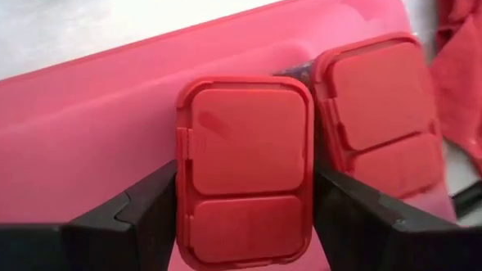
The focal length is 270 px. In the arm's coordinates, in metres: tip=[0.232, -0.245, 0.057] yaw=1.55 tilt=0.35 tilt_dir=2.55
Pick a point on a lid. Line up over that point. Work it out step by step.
Lid: pixel (371, 83)
Where the gripper would land: (246, 172)
Error right in the image: about 0.046 m
Error up in the image: about 0.036 m
Image right, in the arm's axes = (cos(yaw), sin(yaw)) = (cos(1.55), sin(1.55)) = (0.021, 1.000)
Image up, in the arm's axes = (-sin(yaw), cos(yaw)) = (-1.000, 0.021)
Move = error right * image right + error up * image up = 0.046 * (0.021, 1.000) + 0.036 * (-1.000, 0.021) = (-0.035, 0.047) m
Goal = tip + move = (0.232, -0.245) + (-0.035, 0.047) = (0.197, -0.198) m
Distance to move = sqrt((-0.035)^2 + 0.047^2) = 0.059 m
Already lined up (within 0.02 m)? 0.059 >= 0.02, so no
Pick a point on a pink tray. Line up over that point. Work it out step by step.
Pink tray: pixel (66, 131)
Where the gripper would land: (246, 172)
Error right in the image: about -0.097 m
Error up in the image: about 0.012 m
Image right, in the arm's axes = (cos(yaw), sin(yaw)) = (cos(1.55), sin(1.55)) = (0.021, 1.000)
Image up, in the arm's axes = (-sin(yaw), cos(yaw)) = (-1.000, 0.021)
Move = error right * image right + error up * image up = -0.097 * (0.021, 1.000) + 0.012 * (-1.000, 0.021) = (-0.014, -0.097) m
Goal = tip + move = (0.232, -0.245) + (-0.014, -0.097) = (0.218, -0.342) m
Distance to move = sqrt((-0.014)^2 + (-0.097)^2) = 0.098 m
Already lined up (within 0.02 m)? 0.098 >= 0.02, so no
